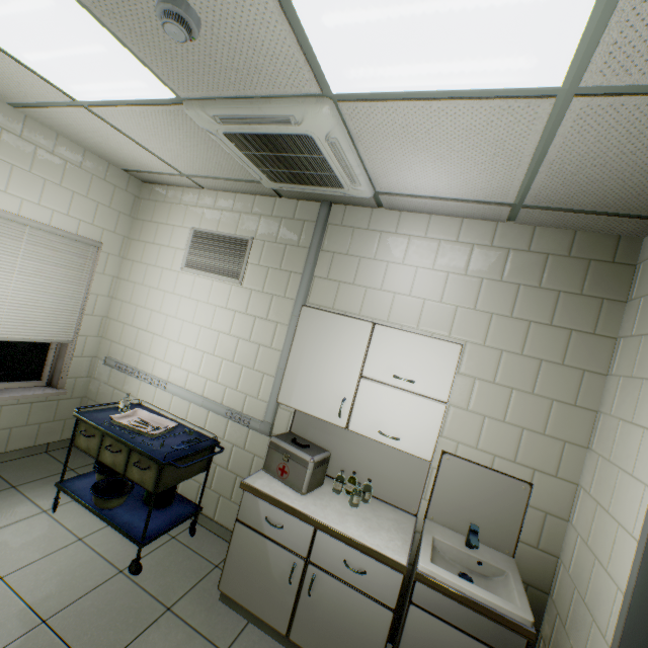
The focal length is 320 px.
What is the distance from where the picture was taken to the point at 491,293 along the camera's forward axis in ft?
8.01

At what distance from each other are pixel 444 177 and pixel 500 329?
1160 mm

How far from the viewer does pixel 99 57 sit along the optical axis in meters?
1.77

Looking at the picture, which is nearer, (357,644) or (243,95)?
(243,95)

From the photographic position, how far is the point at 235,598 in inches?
91.9

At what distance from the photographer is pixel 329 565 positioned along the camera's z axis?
6.92ft

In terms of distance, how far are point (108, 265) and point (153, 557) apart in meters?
3.05

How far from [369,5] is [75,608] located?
357 centimetres

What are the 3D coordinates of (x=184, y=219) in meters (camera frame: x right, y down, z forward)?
(-1.56, -1.18, 3.64)

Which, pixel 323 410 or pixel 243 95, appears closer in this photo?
pixel 243 95

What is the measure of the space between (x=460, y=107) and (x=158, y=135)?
88.2 inches

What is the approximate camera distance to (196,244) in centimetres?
352

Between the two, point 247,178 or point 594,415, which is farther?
point 247,178

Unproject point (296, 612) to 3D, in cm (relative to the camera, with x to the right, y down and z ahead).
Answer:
(-19, 192, 216)

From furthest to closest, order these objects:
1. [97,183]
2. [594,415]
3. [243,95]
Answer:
1. [97,183]
2. [594,415]
3. [243,95]

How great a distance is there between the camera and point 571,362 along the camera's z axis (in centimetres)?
222

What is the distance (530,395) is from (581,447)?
1.41 ft

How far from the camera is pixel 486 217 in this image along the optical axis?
244cm

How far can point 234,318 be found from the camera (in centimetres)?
327

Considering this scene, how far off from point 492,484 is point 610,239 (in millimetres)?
1879

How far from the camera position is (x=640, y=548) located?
1426 mm

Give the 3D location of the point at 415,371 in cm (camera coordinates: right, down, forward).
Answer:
(62, 32, 219)

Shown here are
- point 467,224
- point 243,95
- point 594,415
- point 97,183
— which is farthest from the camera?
point 97,183
